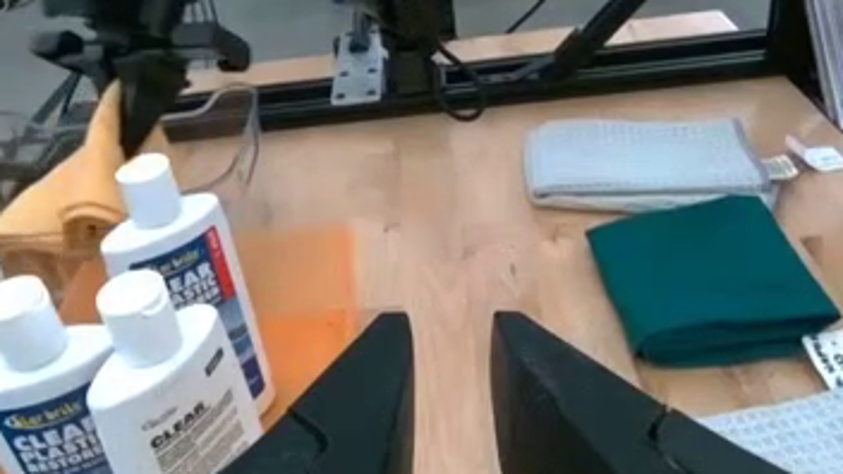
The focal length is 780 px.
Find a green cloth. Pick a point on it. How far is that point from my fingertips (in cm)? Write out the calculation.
Where the fingertips would meet: at (442, 336), depth ≈ 11.0 cm
Green cloth: at (717, 298), depth ≈ 46.1 cm
Ahead = object depth - fingertip depth = 46.1 - 11.0 = 35.1 cm
Right of the fingertips ≈ 19.7 cm
Down from the fingertips ≈ 3.9 cm
Distance = √(ahead² + right² + down²) = √(35.1² + 19.7² + 3.9²) = 40.4 cm
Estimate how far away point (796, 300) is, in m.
0.447
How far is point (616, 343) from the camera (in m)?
0.479
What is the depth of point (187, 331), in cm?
31.6
